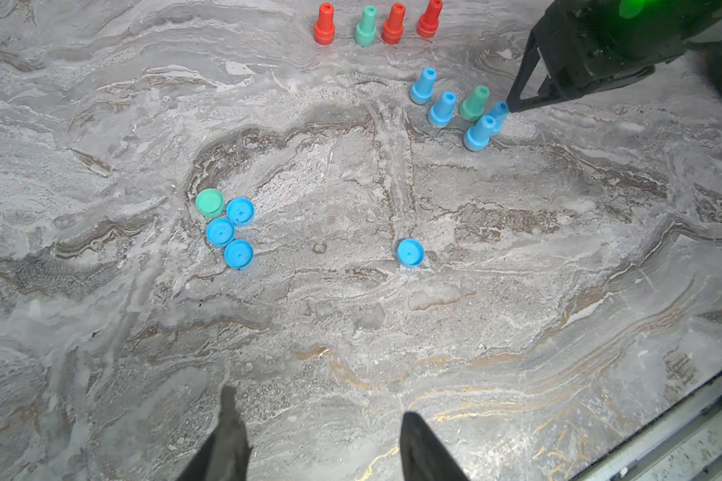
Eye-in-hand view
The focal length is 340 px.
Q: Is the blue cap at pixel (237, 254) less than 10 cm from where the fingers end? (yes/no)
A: No.
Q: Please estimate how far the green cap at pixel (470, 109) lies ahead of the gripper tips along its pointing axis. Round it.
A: About 14 in along the axis.
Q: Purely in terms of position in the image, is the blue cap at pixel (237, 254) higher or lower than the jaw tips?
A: In the image, the blue cap at pixel (237, 254) appears higher than the jaw tips.
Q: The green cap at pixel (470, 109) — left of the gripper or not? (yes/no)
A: No.
